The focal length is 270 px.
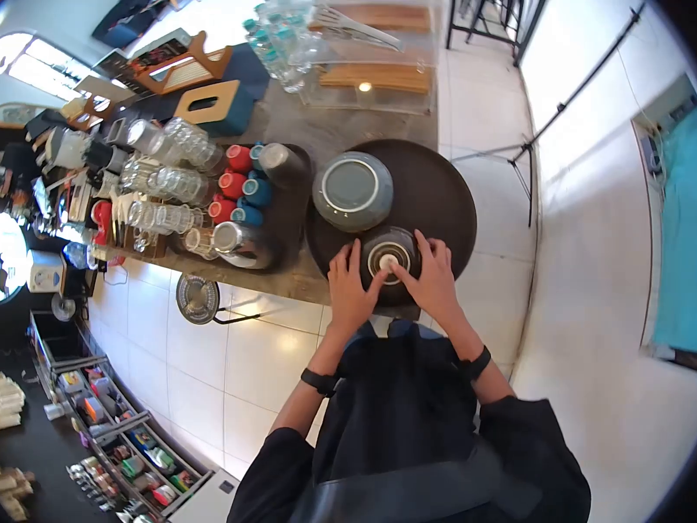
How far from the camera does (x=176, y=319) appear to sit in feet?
5.62

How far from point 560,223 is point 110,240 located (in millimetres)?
1858

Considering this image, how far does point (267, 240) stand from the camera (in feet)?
1.82

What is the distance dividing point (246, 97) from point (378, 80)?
366 millimetres

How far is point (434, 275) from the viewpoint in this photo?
43.9cm

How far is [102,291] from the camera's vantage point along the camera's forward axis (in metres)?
1.93

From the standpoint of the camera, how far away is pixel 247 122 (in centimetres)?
61.3

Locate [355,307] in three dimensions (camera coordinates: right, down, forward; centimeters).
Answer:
(1.2, 7.9, 45.7)

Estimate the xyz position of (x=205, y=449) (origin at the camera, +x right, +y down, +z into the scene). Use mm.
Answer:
(-1164, 1584, 1585)

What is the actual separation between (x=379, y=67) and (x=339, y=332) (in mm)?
638

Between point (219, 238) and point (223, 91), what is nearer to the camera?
point (219, 238)

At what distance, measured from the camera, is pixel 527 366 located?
1.03m

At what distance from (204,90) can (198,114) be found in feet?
0.29

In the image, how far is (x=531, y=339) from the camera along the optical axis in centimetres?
109.6

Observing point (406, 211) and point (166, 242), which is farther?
point (166, 242)

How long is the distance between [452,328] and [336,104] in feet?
1.81

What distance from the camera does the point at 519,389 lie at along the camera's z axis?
41.59 inches

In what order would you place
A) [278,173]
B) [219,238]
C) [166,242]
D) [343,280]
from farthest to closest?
[166,242] > [278,173] > [343,280] > [219,238]

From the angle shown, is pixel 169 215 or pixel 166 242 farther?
pixel 166 242

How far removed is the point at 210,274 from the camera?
23.17 inches

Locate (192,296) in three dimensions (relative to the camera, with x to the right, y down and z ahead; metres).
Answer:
(-0.770, 0.174, 1.155)

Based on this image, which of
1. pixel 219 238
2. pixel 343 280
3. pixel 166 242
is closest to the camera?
pixel 219 238

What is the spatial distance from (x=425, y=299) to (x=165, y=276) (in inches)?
80.22
